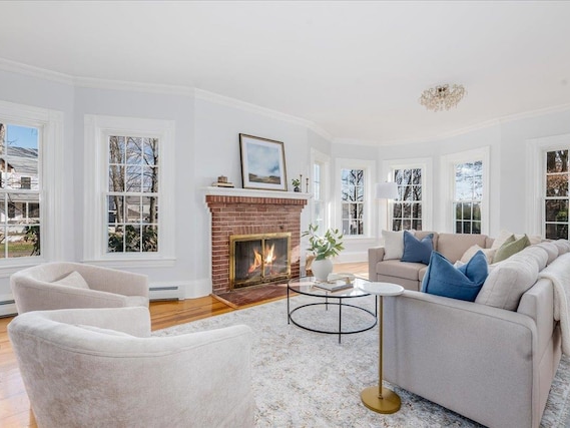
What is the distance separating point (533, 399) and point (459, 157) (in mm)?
5182

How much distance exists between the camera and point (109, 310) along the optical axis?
1625 millimetres

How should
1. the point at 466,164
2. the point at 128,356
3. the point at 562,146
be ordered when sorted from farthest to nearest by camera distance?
the point at 466,164 → the point at 562,146 → the point at 128,356

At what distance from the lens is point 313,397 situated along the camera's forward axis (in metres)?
1.91

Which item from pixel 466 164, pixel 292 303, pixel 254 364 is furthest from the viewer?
pixel 466 164

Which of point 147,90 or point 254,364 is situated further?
point 147,90

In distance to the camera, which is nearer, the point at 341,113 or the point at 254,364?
the point at 254,364

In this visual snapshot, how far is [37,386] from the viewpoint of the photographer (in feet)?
3.40

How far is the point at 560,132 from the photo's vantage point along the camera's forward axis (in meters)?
4.43

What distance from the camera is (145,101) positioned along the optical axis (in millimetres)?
3912

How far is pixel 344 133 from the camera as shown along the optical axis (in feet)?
20.2

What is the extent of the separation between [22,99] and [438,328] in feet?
14.6

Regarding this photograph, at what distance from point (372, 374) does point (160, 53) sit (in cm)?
337

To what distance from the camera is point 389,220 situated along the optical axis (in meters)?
6.74

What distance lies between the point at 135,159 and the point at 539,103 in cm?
550

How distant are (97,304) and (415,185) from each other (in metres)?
6.08

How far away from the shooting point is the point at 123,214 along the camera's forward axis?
397cm

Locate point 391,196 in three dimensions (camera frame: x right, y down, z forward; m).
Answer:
(2.06, -0.33, 6.06)

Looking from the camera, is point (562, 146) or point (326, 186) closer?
point (562, 146)

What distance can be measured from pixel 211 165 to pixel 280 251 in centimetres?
165

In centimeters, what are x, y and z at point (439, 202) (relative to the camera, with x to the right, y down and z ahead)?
(303, -22, 610)

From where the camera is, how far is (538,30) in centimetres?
257

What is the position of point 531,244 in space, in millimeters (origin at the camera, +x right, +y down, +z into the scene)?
(2492, 303, 3122)
